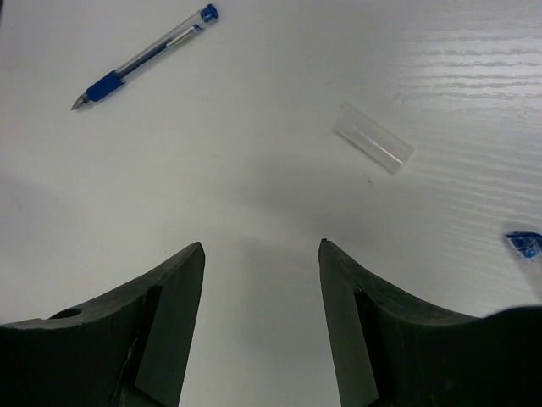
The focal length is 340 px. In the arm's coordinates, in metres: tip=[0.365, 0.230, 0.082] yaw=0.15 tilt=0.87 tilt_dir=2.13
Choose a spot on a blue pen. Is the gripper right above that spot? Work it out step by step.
Blue pen: pixel (187, 30)
Going straight down, the gripper lands at: (301, 230)
Offset right in the picture ≈ -0.069 m
Offset up in the picture ≈ 0.122 m
Picture right, in the arm's axes = (cos(yaw), sin(yaw)) = (cos(0.15), sin(0.15)) = (0.989, 0.149)
Picture up, in the arm's axes = (-sin(yaw), cos(yaw)) = (-0.149, 0.989)
Move = offset right × picture right + offset up × picture up = -0.069 × (0.989, 0.149) + 0.122 × (-0.149, 0.989) = (-0.086, 0.110) m
Target = tip + move = (0.365, 0.230) + (-0.086, 0.110) = (0.279, 0.340) m
Distance to move = √((-0.086)² + 0.110²) = 0.140 m
Lined up (within 0.02 m)? 0.140 ≥ 0.02, so no
